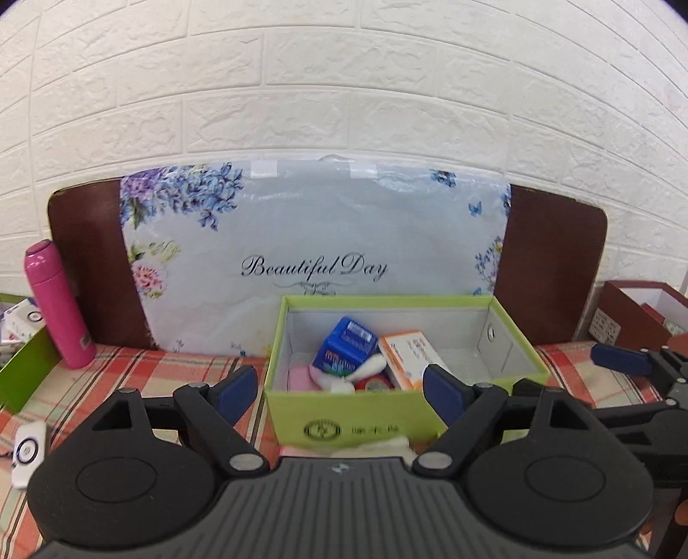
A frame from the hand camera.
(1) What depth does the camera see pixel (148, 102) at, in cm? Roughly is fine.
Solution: 29 cm.
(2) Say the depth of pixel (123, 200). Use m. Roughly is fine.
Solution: 0.32 m.
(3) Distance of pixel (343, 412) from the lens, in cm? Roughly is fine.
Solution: 27 cm.
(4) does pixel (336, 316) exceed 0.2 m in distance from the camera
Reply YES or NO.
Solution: YES.
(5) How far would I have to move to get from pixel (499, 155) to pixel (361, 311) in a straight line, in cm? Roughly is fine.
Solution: 27 cm.
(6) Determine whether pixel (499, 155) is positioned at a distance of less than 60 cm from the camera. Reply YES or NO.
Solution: YES.
